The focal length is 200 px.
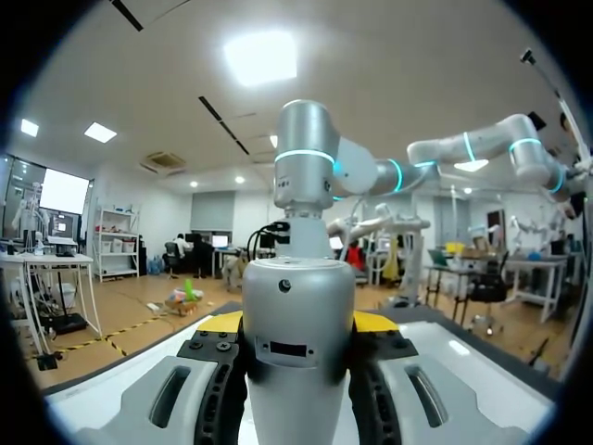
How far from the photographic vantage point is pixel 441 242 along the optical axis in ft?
13.890

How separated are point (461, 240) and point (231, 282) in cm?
516.1

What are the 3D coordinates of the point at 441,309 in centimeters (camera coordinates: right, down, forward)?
(197.8, 112.7, 207.7)

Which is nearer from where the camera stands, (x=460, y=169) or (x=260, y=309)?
(x=260, y=309)

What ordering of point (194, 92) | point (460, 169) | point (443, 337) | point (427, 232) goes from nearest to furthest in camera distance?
point (443, 337), point (194, 92), point (460, 169), point (427, 232)

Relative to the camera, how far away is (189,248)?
439.2cm

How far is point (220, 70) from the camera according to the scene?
1.392 meters

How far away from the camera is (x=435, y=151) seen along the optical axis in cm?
46.9

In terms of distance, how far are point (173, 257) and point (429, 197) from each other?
6.968m

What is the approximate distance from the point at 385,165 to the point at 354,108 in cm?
217.9

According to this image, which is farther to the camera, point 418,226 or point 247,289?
point 418,226

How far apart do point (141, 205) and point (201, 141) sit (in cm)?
256.6

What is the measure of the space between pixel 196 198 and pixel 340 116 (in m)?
4.392

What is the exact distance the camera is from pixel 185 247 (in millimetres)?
4344

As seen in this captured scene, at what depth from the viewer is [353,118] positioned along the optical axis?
7.532 feet

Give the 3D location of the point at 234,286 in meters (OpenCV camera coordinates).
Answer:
(-1.223, 1.069, 3.390)

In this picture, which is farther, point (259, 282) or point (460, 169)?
point (460, 169)

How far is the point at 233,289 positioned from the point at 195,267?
5.979ft

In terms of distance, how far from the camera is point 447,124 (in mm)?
1925

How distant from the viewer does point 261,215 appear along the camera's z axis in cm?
478.4

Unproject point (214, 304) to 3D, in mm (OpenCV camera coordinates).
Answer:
(-1288, 1123, 2578)

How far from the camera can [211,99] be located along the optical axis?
1.827m

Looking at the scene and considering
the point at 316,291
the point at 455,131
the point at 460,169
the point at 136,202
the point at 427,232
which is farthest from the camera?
the point at 427,232
